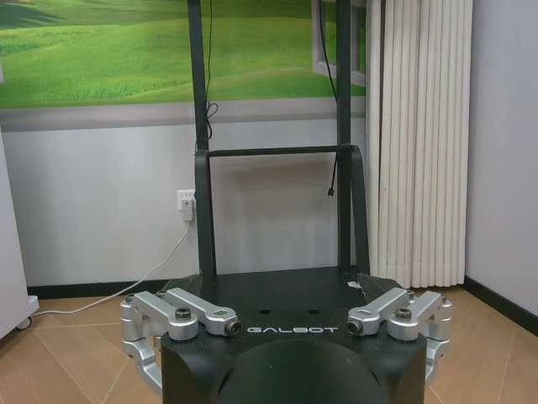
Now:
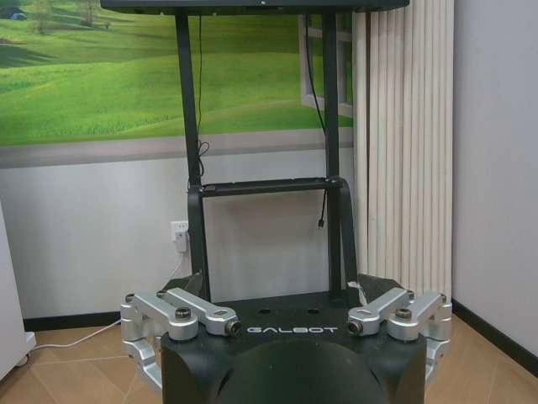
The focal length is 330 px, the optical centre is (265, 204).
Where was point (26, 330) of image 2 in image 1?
[29, 294]
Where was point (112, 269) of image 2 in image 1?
[116, 238]
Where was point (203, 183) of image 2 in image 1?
[210, 147]
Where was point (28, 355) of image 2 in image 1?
[30, 318]
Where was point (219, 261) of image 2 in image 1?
[226, 232]
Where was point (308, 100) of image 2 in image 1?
[320, 67]
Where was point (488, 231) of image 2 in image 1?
[506, 201]
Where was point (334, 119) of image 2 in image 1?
[346, 88]
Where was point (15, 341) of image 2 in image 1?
[17, 303]
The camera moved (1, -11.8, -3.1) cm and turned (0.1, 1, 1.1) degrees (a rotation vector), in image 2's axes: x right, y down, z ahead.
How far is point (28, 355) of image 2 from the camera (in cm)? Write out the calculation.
In image 1: (30, 318)
Lens distortion: small
Corrected for the turn = (30, 318) rotated by (-0.1, -1, -1.1) degrees = (23, 325)
Parallax in y = 325 - 355 = -30 px
Pixels from centre = 325 - 204 = 121 px
Depth = (focal length * move down - pixels from centre * move ahead) / parallax = (330 * (-11.8) - 121 * (-3.1)) / (-30) = (-3894 - (-375.1)) / (-30) = -3518.9 / (-30) = 117.3 cm
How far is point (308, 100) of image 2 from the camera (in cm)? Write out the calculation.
In image 1: (320, 67)
Lens distortion: small
Corrected for the turn = (320, 67) rotated by (-0.1, -1, -1.1) degrees = (311, 67)
Parallax in y = 67 - 100 = -33 px
Pixels from centre = 67 - 204 = -137 px
Depth = (focal length * move down - pixels from centre * move ahead) / parallax = (330 * (-11.8) - (-137) * (-3.1)) / (-33) = (-3894 - 424.7) / (-33) = -4318.7 / (-33) = 130.9 cm
